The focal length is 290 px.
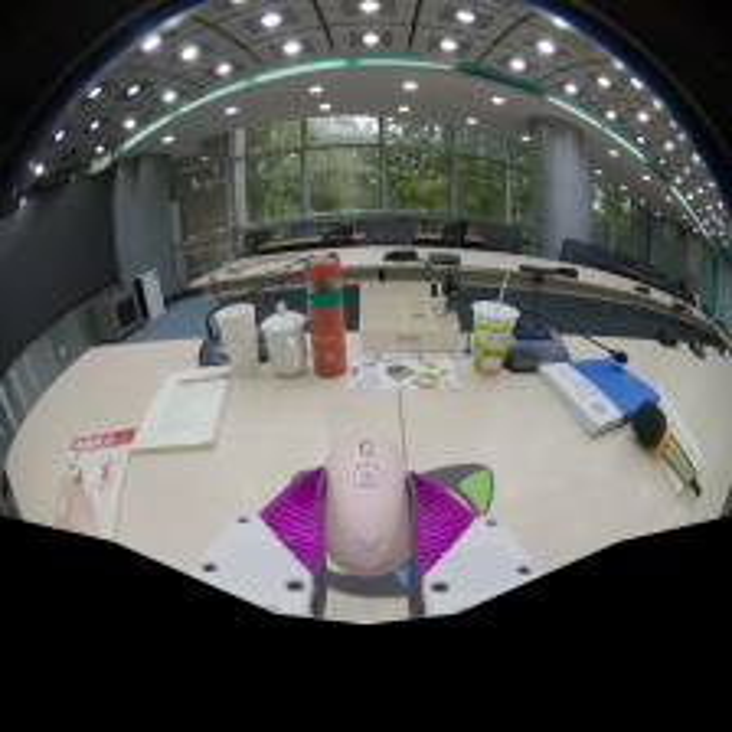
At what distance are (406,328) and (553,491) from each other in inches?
17.30

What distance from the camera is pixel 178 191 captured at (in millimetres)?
3733

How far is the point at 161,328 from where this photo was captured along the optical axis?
304.6 cm

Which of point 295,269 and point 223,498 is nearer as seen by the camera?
point 223,498

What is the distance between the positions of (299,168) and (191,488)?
5.28 meters

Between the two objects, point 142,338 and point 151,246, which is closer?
point 142,338

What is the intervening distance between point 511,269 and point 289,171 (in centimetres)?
440.8

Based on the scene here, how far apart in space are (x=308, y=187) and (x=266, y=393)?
497.3cm

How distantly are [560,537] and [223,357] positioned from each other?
0.70m

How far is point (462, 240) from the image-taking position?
8.819 feet

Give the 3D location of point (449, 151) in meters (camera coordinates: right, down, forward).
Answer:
(1.507, -3.879, 3.946)

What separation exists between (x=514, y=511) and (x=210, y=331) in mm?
727

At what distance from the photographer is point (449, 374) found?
54.5 cm

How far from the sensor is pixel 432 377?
0.54 m

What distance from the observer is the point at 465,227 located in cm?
259.4

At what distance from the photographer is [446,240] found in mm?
2675

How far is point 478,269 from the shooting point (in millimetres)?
1543

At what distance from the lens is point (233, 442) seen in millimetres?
395

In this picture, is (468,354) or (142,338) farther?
(142,338)

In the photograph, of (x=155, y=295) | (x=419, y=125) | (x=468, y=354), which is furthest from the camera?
(x=419, y=125)

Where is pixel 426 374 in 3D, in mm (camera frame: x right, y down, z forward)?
(116, 18, 548)

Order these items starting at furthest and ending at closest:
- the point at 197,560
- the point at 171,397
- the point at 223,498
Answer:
the point at 171,397 > the point at 223,498 > the point at 197,560

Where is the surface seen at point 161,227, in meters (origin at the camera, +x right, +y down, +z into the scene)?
(-3.683, -2.482, 3.652)
